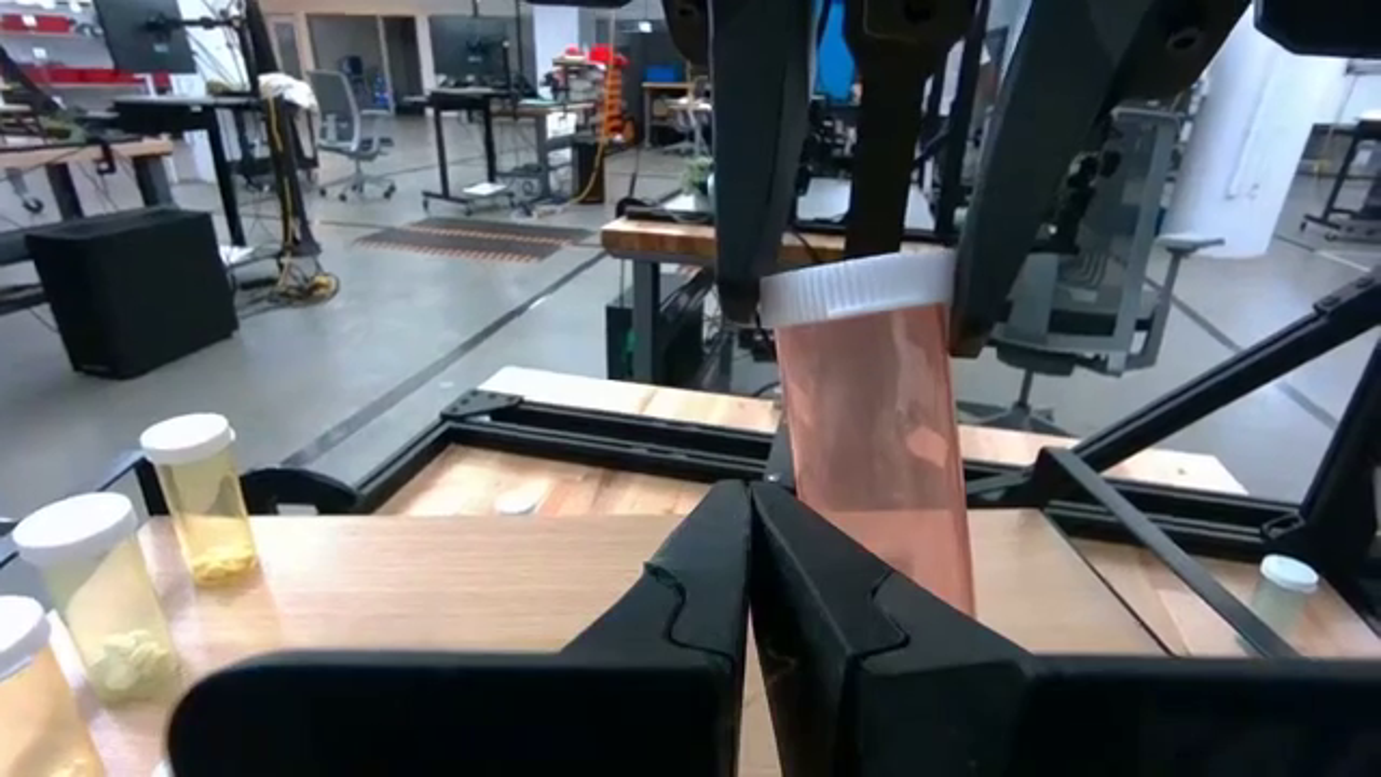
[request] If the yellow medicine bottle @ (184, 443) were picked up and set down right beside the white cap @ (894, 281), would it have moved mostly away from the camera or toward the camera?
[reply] Toward the camera
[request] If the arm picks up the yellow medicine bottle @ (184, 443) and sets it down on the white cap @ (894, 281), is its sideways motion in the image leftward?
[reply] No
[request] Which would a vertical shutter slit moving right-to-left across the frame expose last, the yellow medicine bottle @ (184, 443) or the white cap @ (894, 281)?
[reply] The yellow medicine bottle
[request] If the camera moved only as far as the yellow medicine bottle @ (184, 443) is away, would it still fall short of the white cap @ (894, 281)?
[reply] No
